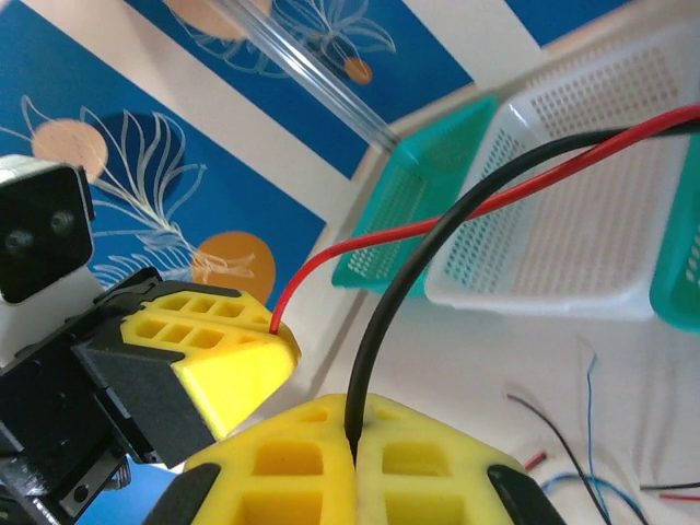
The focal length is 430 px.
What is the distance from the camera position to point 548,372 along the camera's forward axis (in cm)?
46.8

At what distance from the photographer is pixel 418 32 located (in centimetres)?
67.7

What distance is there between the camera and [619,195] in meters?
0.513

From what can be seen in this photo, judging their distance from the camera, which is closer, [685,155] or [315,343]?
[685,155]

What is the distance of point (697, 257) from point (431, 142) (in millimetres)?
553

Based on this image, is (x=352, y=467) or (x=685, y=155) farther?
(x=685, y=155)

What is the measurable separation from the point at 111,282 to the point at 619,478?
0.718m

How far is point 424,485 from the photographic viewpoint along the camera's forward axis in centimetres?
6.0

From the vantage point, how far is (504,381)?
506 mm

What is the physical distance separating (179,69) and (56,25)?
0.184m

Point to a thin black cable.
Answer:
(439, 229)

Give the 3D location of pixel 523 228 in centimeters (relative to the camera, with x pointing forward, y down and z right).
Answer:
(60.5, -4.9, 24.8)

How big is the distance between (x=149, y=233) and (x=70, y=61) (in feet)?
0.959

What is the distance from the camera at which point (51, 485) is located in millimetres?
148

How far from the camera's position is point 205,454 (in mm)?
67

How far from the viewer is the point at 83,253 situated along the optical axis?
172 mm

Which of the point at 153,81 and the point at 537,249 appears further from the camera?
the point at 153,81

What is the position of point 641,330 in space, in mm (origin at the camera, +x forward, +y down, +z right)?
(416, 67, 287)
